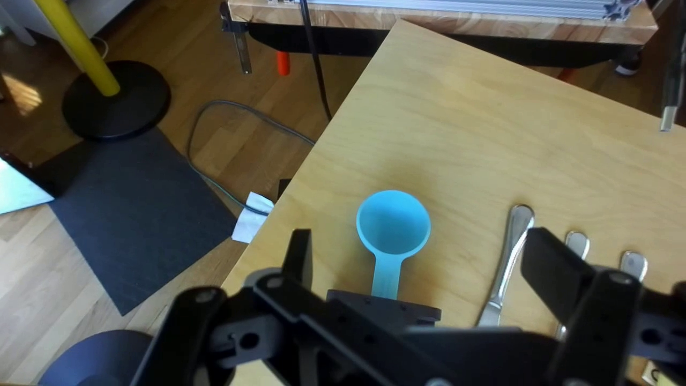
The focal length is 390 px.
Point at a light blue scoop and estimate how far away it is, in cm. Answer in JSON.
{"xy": [394, 221], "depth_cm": 38.3}
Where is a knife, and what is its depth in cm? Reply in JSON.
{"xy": [520, 220], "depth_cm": 41.2}
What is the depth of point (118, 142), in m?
1.299
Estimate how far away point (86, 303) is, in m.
1.088
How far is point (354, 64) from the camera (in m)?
1.481
